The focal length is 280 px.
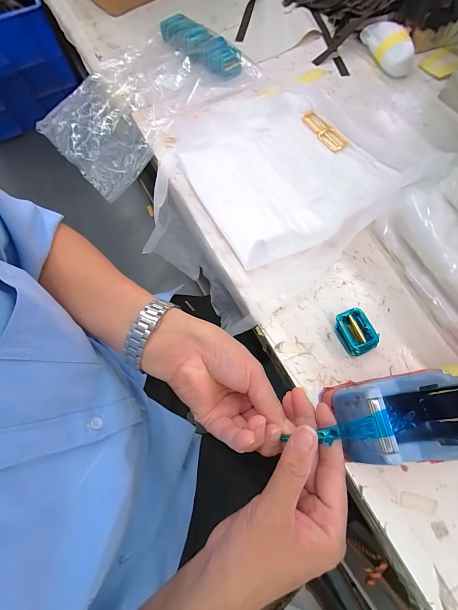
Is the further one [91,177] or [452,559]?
[91,177]

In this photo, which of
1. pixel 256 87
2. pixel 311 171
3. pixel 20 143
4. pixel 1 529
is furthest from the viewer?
pixel 20 143

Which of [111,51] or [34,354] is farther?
[111,51]

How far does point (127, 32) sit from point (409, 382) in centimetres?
78.4

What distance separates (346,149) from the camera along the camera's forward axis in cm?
43.9

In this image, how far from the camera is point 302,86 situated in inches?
18.60

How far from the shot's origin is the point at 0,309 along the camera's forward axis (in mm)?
179

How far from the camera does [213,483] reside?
15.75 inches

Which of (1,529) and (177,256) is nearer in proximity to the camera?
(1,529)

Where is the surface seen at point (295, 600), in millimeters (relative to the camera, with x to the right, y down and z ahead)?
(131, 583, 556)

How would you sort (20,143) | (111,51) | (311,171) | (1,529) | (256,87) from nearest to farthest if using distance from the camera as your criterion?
1. (1,529)
2. (311,171)
3. (256,87)
4. (111,51)
5. (20,143)

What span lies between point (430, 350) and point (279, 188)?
0.952 feet

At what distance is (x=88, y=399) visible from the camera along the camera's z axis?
247mm

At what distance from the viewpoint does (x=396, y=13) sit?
0.510 metres

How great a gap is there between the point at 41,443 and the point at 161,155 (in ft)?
1.420

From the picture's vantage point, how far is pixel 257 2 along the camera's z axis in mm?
575

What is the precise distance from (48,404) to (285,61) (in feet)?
2.183

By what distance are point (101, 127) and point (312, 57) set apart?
1.336 ft

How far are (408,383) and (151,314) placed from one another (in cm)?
24.5

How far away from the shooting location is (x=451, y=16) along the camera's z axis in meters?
0.477

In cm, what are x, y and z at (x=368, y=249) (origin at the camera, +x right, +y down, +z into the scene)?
(18.8, -7.5, 37.9)

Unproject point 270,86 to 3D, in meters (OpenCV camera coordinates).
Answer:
(0.071, -0.373, 0.482)

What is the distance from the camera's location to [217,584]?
0.189 meters
